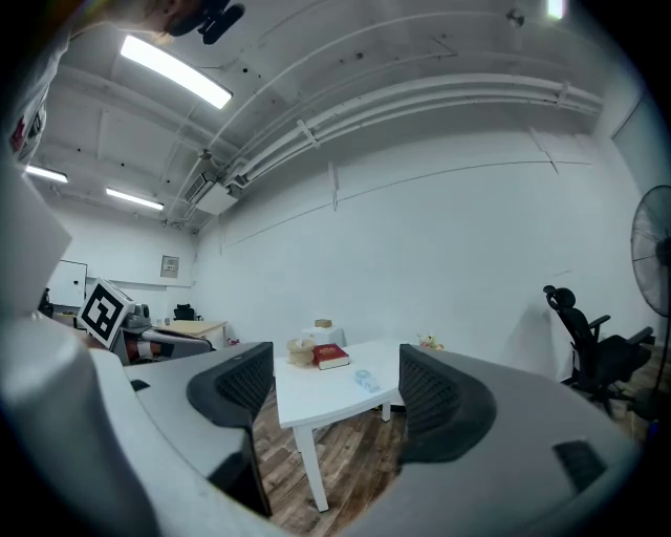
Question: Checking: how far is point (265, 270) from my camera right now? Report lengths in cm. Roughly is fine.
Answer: I'd say 214 cm.

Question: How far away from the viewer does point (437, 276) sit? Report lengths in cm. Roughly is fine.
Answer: About 119 cm from the camera.

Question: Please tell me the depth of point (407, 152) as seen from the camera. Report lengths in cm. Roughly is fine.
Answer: Approximately 144 cm.

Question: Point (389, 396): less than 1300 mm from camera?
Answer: Yep

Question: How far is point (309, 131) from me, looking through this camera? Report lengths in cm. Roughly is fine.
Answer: Roughly 137 cm.

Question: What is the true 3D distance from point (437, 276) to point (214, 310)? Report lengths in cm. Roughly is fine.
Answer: About 386 cm.

